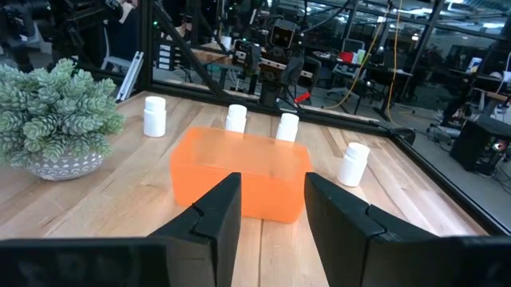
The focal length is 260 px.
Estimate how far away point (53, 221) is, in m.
0.28
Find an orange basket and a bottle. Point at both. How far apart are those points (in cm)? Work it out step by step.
Orange basket: pixel (215, 151), depth ≈ 41.8 cm
Bottle: pixel (155, 112), depth ≈ 48.6 cm
Offset in the image plane ≈ 14.3 cm
Depth offset = 48.6 - 41.8 = 6.8 cm
Total distance = sqrt(offset in the image plane^2 + depth offset^2) = sqrt(14.3^2 + 6.8^2) = 15.8 cm
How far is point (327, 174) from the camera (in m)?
0.49
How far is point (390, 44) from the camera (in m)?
3.65
